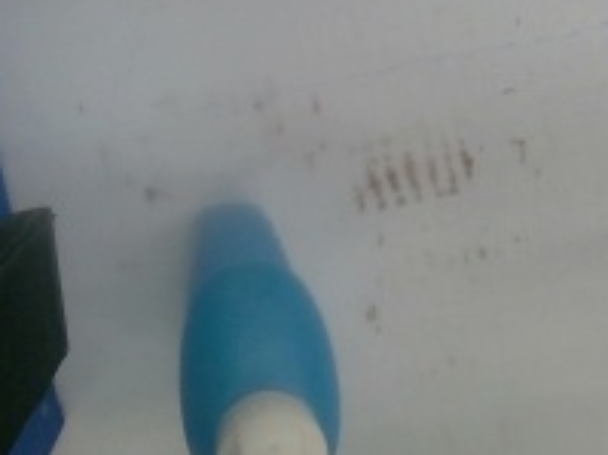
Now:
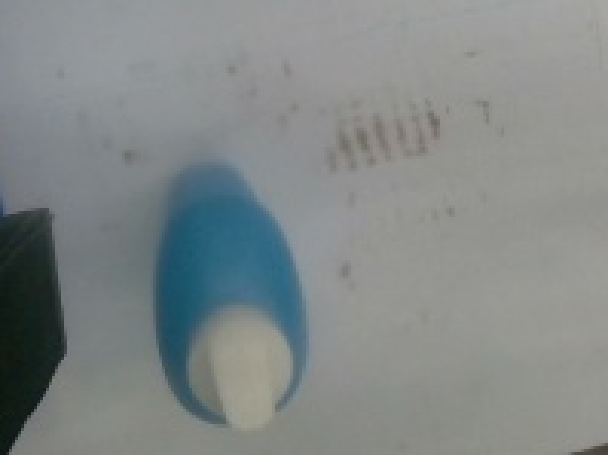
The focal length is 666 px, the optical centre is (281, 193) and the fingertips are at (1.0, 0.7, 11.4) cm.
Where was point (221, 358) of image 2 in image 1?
[252, 453]
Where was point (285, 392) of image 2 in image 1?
out of view
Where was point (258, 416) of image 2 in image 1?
out of view
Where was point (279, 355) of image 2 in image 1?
[314, 449]
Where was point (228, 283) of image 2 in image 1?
[259, 363]
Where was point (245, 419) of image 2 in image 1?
out of view
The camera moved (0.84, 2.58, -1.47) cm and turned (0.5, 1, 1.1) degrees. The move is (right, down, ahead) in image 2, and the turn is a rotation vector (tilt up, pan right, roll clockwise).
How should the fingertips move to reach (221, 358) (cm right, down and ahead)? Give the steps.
Match in image 1: (252, 453)
Lens distortion: small
With the camera's turn undone = (252, 453) rotated by (-0.5, -1, -1.1) degrees = (245, 461)
Disparity in y = 461 - 358 = 103 px
Pixels from centre = 461 - 193 = 268 px
Depth = (focal length · move down - pixels from centre · move ahead) / disparity = (666 · 2.58 - 268 · (-1.47)) / 103 = (1718.28 - (-393.96)) / 103 = 2112.24 / 103 = 20.5 cm
Right of the camera = (x - centre x) · depth / focal length = (221 - 281) · 20.5 / 666 = -1.8 cm
Down from the camera = (y - centre y) · depth / focal length = (358 - 193) · 20.5 / 666 = 5.1 cm
From the fingertips = (right, down, depth) - fingertips = (-1.8, 5.1, 20.5) - (1.0, 0.7, 11.4) = (-2.8, 4.4, 9.1) cm
Between the fingers? no
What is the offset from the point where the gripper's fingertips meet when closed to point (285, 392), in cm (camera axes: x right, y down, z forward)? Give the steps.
Match in image 1: out of view, so can't triangulate
Depth ≈ 20.8 cm
Right of the camera = (x - centre x) · depth / focal length = (285 - 281) · 20.8 / 666 = 0.1 cm
Down from the camera = (y - centre y) · depth / focal length = (392 - 193) · 20.8 / 666 = 6.2 cm
From the fingertips = (right, down, depth) - fingertips = (0.1, 6.2, 20.8) - (1.0, 0.7, 11.4) = (-0.9, 5.5, 9.4) cm
Between the fingers? no
